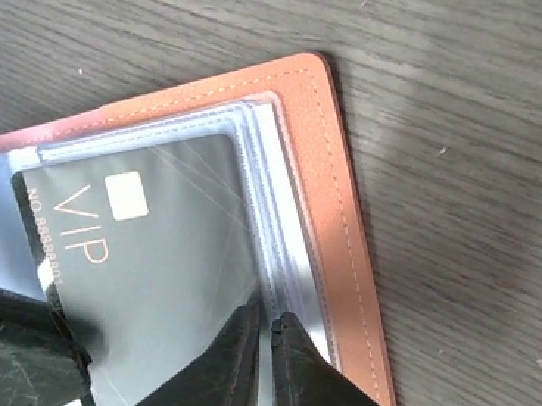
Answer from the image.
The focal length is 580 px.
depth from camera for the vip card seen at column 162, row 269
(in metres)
0.150
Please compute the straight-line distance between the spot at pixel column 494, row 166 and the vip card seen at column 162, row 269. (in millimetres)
84
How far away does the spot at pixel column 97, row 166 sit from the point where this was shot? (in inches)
5.8
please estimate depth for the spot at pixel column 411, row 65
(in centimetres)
12.6
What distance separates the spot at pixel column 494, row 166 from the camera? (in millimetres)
122
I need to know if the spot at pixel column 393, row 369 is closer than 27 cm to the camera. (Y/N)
Y
